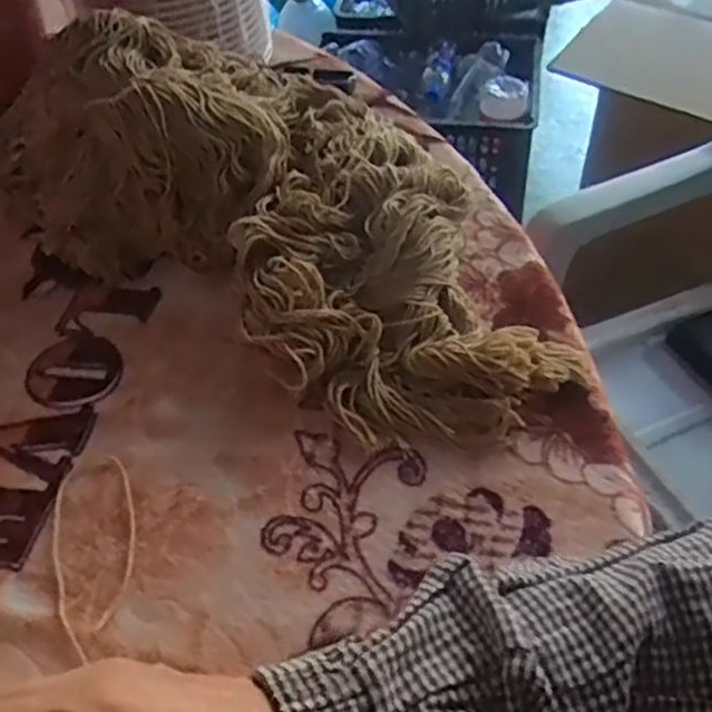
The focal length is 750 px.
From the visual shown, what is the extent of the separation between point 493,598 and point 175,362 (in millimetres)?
263

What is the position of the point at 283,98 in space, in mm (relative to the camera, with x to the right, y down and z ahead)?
(-54, -192, 556)

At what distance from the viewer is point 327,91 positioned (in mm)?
563

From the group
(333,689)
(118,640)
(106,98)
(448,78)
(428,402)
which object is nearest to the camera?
(333,689)

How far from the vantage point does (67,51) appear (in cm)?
50.5

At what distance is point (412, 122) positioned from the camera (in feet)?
2.053

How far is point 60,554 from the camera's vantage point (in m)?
0.392

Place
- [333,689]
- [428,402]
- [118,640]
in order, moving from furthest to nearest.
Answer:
[428,402]
[118,640]
[333,689]

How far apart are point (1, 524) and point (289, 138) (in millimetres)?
311

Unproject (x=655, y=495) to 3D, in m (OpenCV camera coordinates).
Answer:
(0.297, 0.138, 0.740)

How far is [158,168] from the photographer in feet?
1.613

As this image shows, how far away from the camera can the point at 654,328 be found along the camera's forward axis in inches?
34.77

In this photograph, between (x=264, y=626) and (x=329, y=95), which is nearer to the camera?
(x=264, y=626)

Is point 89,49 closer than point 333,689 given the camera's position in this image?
No

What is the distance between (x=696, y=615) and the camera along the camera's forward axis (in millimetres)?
290

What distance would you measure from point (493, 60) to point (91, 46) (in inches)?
46.20

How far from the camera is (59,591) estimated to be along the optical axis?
379mm

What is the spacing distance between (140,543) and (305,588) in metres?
0.092

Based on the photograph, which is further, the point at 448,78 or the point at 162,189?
the point at 448,78

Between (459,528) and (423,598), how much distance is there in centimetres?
9.7

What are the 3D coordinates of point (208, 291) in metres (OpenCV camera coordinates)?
(-0.099, -0.043, 0.501)

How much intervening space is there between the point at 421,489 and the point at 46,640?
0.660 feet

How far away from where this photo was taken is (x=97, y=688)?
237 mm
